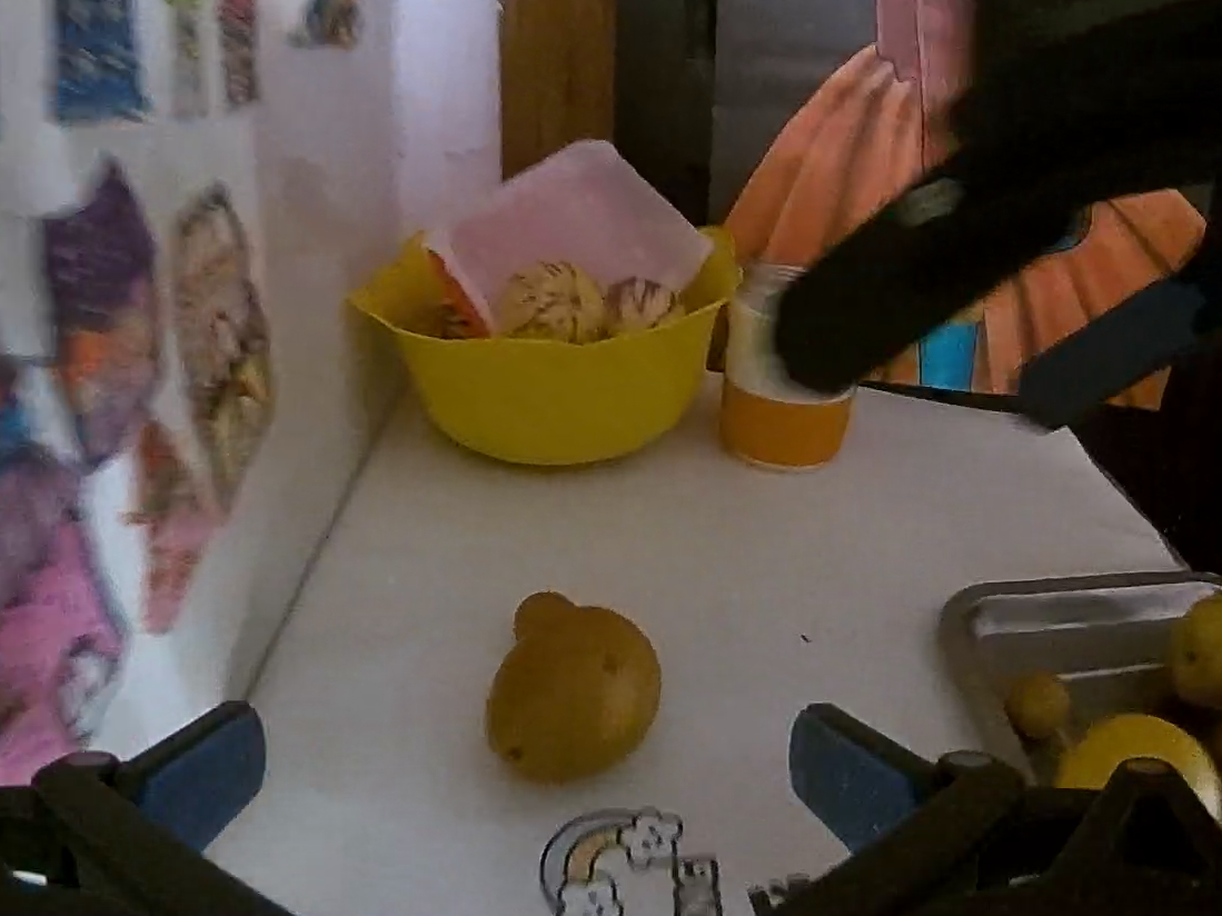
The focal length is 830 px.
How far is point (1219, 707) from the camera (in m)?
0.25
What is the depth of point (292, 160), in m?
0.33
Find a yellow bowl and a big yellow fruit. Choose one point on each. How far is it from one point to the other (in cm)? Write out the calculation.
Yellow bowl: at (535, 404), depth: about 41.1 cm
Big yellow fruit: at (578, 684), depth: about 25.3 cm
Offset across the image: about 10.8 cm
Depth offset = 41.1 - 25.3 = 15.8 cm
Total distance = sqrt(offset across the image^2 + depth offset^2) = sqrt(10.8^2 + 15.8^2) = 19.1 cm
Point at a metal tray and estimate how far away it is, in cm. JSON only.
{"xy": [1098, 634], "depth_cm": 32.4}
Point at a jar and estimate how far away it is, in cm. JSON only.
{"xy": [776, 424], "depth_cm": 45.0}
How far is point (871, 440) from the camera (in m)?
0.50
